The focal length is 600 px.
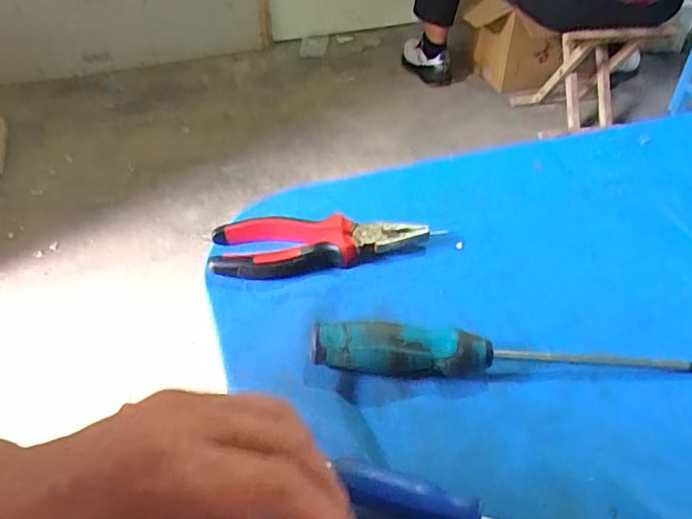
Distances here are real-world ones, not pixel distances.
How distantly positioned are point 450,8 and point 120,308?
131.2 cm

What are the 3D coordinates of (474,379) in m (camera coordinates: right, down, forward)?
(0.077, 0.072, 0.362)

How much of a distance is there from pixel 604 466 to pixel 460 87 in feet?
6.075

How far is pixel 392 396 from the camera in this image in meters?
0.353

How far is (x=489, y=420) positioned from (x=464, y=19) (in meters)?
1.844

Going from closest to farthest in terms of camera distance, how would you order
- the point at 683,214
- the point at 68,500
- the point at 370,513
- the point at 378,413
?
the point at 68,500 < the point at 370,513 < the point at 378,413 < the point at 683,214

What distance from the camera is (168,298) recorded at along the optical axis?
1.427 metres

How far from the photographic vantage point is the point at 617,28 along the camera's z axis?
156.5 centimetres

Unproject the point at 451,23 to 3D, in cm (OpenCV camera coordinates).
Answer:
(34.0, -76.0, 192.8)

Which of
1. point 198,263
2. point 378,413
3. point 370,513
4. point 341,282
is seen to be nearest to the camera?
point 370,513

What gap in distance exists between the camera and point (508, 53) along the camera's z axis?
1869mm

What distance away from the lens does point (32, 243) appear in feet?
4.642

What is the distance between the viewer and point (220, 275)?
42.6cm

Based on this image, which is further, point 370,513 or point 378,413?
point 378,413

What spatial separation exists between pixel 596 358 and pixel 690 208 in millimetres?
197

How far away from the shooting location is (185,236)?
1471mm

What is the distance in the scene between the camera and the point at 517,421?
343mm

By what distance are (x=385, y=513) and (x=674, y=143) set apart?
457 mm

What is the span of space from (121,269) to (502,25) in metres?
1.378

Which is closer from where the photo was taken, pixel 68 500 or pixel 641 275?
pixel 68 500

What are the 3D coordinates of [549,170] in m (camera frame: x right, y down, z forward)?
(0.177, -0.077, 0.522)

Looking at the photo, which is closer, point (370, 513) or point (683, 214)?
point (370, 513)

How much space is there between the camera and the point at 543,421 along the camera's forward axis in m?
0.342
